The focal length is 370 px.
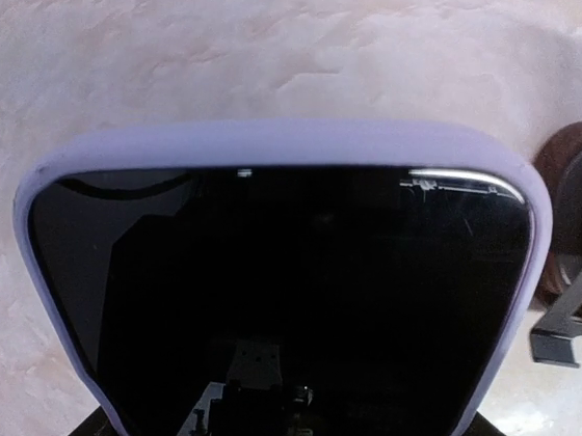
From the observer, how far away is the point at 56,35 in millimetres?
146

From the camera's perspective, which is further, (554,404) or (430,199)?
(554,404)

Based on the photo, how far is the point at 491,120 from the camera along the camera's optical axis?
0.440ft

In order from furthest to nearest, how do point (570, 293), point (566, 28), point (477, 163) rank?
1. point (566, 28)
2. point (570, 293)
3. point (477, 163)

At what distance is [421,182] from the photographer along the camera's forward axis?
0.04 metres

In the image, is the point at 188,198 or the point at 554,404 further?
the point at 554,404

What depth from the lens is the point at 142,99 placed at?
0.14m

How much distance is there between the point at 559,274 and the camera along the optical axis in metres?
0.13

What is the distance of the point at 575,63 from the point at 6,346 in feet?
1.09

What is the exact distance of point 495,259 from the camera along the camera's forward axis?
39 millimetres

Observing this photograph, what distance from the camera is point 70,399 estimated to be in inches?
6.00

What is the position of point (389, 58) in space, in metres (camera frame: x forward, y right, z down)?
(0.136, 0.040, -0.065)

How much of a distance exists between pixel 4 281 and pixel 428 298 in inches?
8.05

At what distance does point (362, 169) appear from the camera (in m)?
0.04

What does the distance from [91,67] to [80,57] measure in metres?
0.01

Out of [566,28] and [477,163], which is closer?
[477,163]

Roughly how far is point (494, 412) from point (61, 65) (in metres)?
0.27

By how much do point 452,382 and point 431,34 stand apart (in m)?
0.14

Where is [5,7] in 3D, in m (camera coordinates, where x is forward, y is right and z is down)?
(0.149, -0.172, -0.129)

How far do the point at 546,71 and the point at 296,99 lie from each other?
11.7 centimetres

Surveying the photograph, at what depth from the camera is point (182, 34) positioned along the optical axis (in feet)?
0.47

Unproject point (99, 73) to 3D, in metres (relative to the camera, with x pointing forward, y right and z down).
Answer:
(0.145, -0.088, -0.068)

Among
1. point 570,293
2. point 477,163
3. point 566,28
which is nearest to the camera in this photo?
point 477,163
